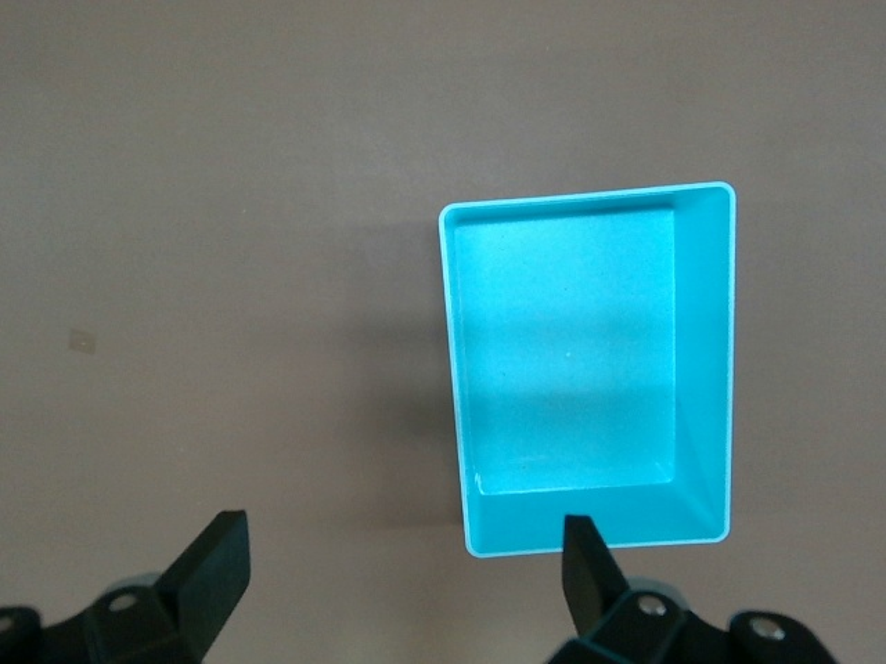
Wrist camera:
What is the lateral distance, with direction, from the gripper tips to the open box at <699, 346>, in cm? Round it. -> Right by 25 centimetres.
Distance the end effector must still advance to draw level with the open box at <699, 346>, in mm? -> 337 millimetres.
